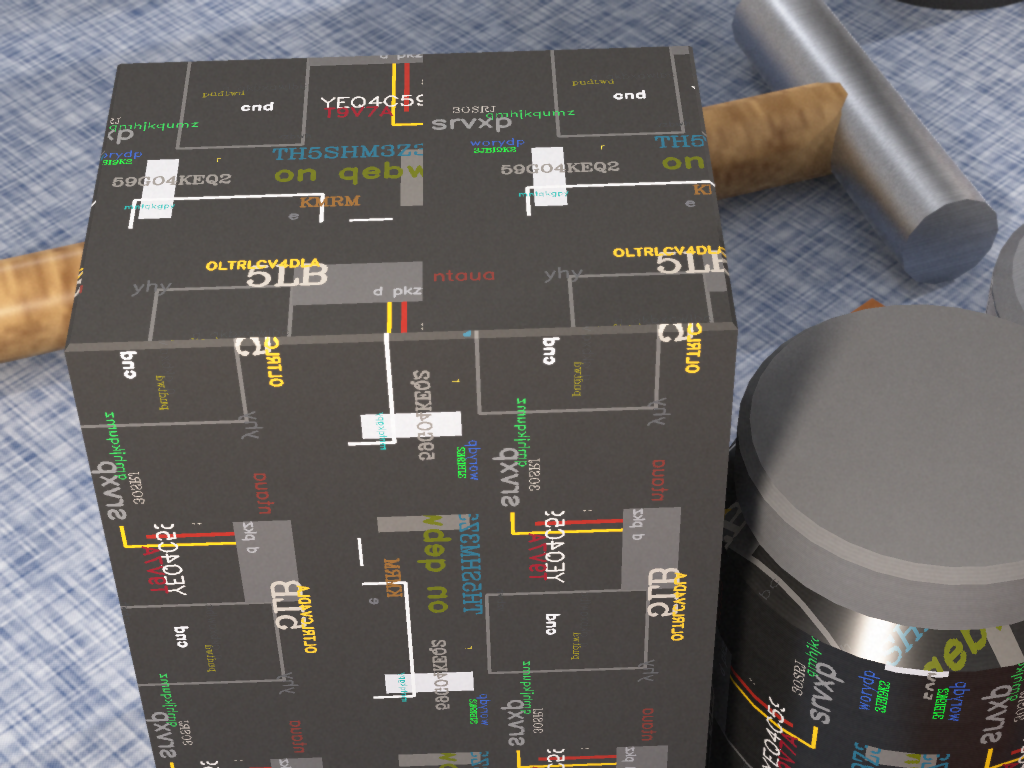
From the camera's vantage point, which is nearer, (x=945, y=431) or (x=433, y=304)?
(x=433, y=304)

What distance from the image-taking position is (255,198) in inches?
12.49

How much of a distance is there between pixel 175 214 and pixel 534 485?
0.067 metres

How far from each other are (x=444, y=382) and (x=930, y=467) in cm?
9.3

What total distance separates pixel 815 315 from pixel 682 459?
0.229 meters

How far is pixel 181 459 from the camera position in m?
0.309

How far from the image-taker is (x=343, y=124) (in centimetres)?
33.1

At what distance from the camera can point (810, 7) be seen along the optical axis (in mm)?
589

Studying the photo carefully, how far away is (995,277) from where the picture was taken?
49.5 cm

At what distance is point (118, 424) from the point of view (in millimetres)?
304

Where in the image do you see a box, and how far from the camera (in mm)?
(411, 406), 303 mm

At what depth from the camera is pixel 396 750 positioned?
35.9 centimetres

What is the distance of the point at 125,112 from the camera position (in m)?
0.334

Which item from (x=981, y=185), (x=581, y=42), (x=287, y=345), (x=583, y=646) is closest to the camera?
(x=287, y=345)

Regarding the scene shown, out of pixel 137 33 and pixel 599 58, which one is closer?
pixel 599 58

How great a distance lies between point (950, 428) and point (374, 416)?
0.349 feet

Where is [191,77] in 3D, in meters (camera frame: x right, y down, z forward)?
(-0.052, -0.050, 0.341)

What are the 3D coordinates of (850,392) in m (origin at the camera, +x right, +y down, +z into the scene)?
(0.058, 0.001, 0.361)
